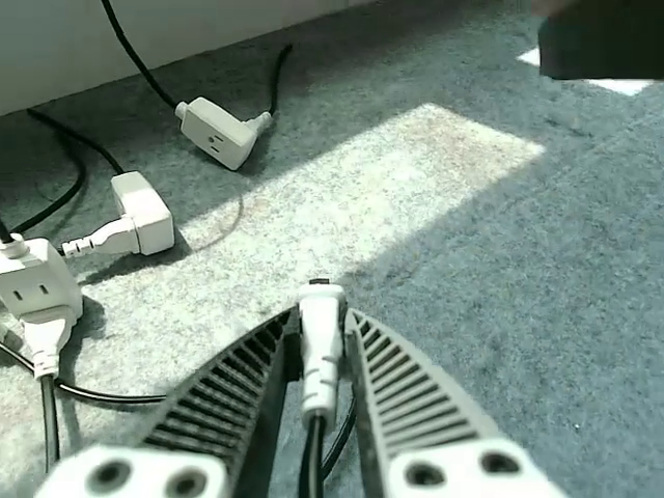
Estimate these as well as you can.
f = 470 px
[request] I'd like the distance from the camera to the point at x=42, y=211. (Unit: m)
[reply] Approximately 0.316 m
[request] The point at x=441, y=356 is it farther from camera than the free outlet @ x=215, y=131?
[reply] No
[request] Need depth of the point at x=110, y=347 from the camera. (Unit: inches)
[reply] Approximately 10.1 in
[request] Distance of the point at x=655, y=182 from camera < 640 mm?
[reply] Yes
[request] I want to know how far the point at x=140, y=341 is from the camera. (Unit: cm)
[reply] Approximately 26.0 cm
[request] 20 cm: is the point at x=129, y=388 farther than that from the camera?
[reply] Yes
